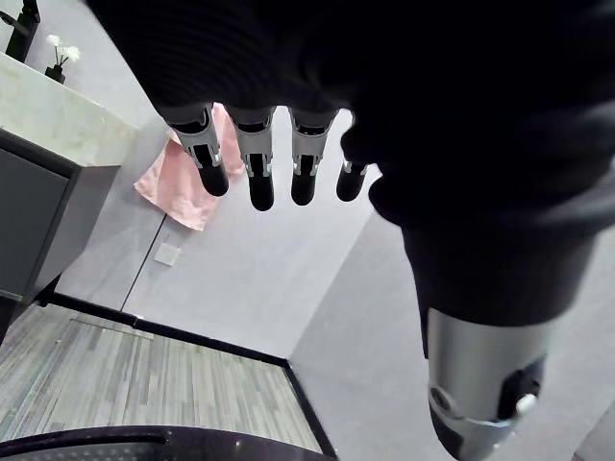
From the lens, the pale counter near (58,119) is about 62.8 centimetres away.
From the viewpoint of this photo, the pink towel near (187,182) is 112.3 centimetres away.
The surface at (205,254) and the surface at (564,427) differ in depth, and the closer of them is the surface at (564,427).
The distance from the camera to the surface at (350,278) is 151.1 centimetres.
